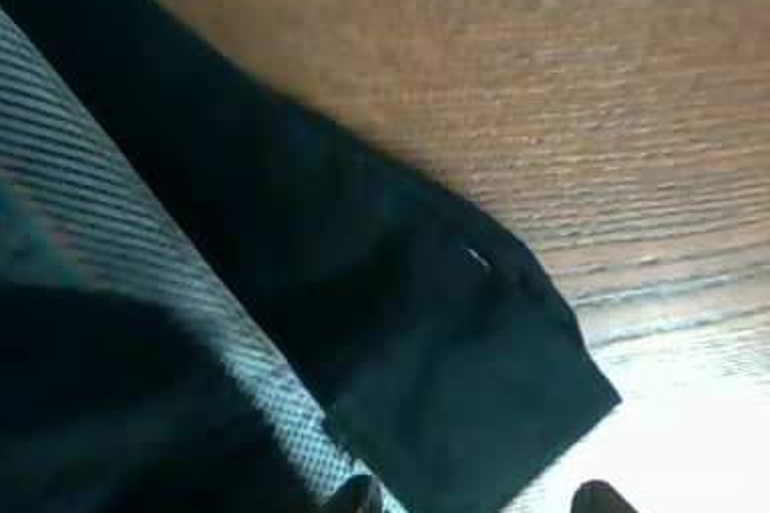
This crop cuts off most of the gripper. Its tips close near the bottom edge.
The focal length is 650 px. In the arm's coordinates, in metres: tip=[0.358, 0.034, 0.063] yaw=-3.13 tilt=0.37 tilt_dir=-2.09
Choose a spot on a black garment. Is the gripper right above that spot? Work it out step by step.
Black garment: pixel (407, 304)
Going straight down, the gripper lands at: (418, 372)
Gap right in the picture ≈ -0.003 m
Gap up in the picture ≈ 0.018 m
Picture right, in the arm's axes = (cos(yaw), sin(yaw)) = (cos(-3.13), sin(-3.13)) = (-1.000, -0.012)
Picture up, in the arm's axes = (-sin(yaw), cos(yaw)) = (0.012, -1.000)
Move = gap right × picture right + gap up × picture up = -0.003 × (-1.000, -0.012) + 0.018 × (0.012, -1.000) = (0.003, -0.018) m
Target = tip + move = (0.358, 0.034) + (0.003, -0.018) = (0.361, 0.016) m
Distance to move = √(0.003² + (-0.018)²) = 0.018 m
Lined up (within 0.02 m)? 0.018 < 0.02, so yes
